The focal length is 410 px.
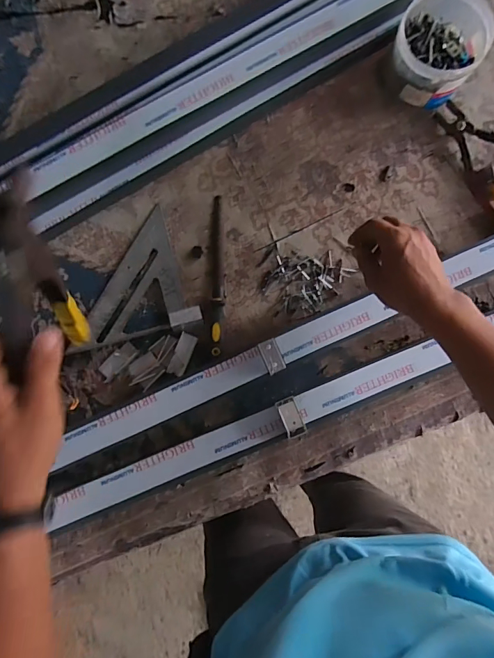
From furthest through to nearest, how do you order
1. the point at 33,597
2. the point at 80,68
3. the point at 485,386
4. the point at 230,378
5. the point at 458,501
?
the point at 458,501
the point at 80,68
the point at 230,378
the point at 485,386
the point at 33,597

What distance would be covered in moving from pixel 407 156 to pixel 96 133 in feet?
1.44

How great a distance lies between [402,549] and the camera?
0.46m

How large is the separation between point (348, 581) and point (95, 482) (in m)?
0.34

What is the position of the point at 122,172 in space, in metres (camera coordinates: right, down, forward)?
(-0.170, -0.215, 0.557)

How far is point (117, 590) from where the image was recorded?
129.1 centimetres

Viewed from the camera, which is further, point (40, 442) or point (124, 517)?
point (124, 517)

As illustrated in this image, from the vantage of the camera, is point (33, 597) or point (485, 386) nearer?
point (33, 597)

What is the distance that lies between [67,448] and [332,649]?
39.1cm

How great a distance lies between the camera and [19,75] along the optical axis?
1.978 feet

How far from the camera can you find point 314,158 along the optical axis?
1.962 feet

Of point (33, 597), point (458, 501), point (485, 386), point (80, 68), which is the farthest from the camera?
point (458, 501)

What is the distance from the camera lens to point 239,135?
593 millimetres

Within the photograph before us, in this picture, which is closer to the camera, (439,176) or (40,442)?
(40,442)

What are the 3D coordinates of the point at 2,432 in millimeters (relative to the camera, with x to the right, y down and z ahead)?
(-189, 80, 314)

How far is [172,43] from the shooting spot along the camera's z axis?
1.986ft

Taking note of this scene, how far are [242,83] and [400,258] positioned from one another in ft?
1.07

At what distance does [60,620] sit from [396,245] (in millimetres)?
1456

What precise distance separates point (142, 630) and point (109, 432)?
1.13m

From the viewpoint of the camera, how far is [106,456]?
561 millimetres

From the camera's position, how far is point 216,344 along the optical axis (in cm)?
56.0

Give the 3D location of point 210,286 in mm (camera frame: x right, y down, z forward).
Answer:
(-52, -60, 581)

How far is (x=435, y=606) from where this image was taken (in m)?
0.34
